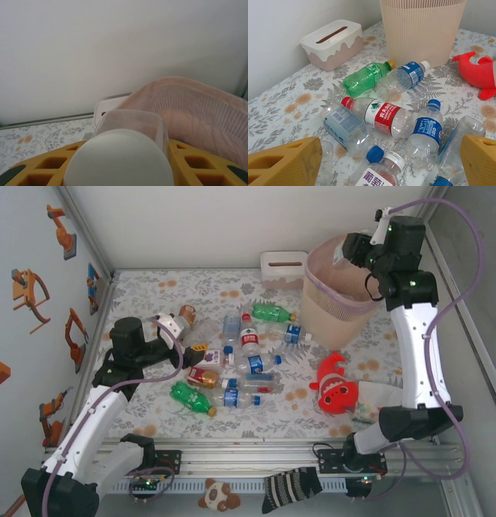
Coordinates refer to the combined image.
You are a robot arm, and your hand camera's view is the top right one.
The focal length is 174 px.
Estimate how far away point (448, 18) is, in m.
0.418
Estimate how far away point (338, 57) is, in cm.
55.8
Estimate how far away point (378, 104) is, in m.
0.369
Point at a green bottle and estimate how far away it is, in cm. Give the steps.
Position in the image: (363, 77)
Opposite edges: (346, 90), (394, 63)
Apparent span = √((394 − 346)² + (90 − 63)²) = 55 px
Physical span ≈ 15.9 cm
Depth = focal length × physical span / apparent span = 174 × 15.9 / 55 = 50.3 cm
